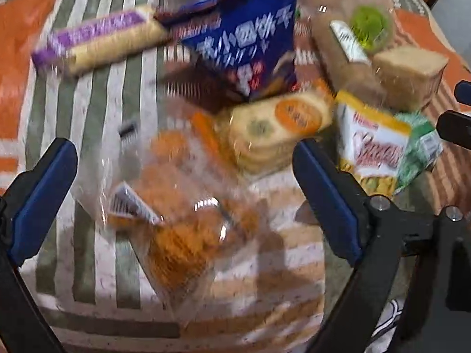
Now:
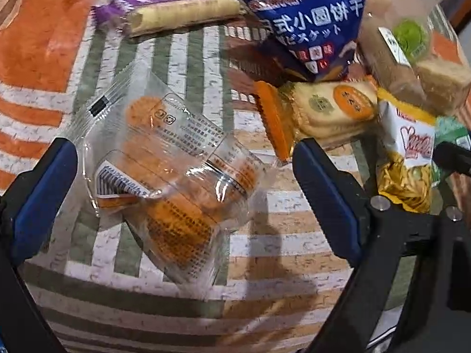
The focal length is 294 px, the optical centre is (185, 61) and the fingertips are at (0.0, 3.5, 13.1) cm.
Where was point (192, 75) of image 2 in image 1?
[128, 108]
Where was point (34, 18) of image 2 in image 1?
out of view
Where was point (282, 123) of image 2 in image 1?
[219, 154]
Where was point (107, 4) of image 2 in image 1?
[45, 47]
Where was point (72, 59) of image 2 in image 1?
[19, 107]
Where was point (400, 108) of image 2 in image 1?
[358, 109]
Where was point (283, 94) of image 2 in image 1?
[219, 122]
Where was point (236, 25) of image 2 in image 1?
[175, 46]
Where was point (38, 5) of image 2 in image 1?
out of view
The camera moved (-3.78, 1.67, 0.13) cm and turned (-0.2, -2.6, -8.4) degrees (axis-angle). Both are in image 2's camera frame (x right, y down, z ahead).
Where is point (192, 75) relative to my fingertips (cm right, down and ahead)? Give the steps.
In image 1: (128, 108)
Lens distortion: small
With the camera's turn undone = (128, 108) rotated by (0.2, 2.6, 8.4) degrees = (136, 99)
Disparity in x = 136 - 192 = -56 px
Pixels from centre = 136 - 185 = -49 px
Depth = (focal length * move right - pixels from centre * move ahead) / disparity = (294 * (-3.78) - (-49) * 0.13) / (-56) = (-1111.32 - (-6.37)) / (-56) = -1104.95 / (-56) = 19.7 cm
Right of the camera = (x - centre x) * depth / focal length = (192 - 185) * 19.7 / 294 = 0.5 cm
Down from the camera = (y - centre y) * depth / focal length = (75 - 61) * 19.7 / 294 = 0.9 cm
Offset = (right, down, depth) - fingertips = (0.5, 0.9, 19.7) - (0.0, 3.5, 13.1) = (0.5, -2.6, 6.6) cm
Between the fingers? no
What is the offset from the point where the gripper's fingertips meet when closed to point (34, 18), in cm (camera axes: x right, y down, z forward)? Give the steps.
In image 1: out of view, so can't triangulate
Estimated depth ≈ 25.2 cm
Right of the camera ≈ -14.5 cm
Down from the camera ≈ -4.1 cm
Offset = (right, down, depth) - fingertips = (-14.5, -4.1, 25.2) - (0.0, 3.5, 13.1) = (-14.5, -7.6, 12.1) cm
Between the fingers? no
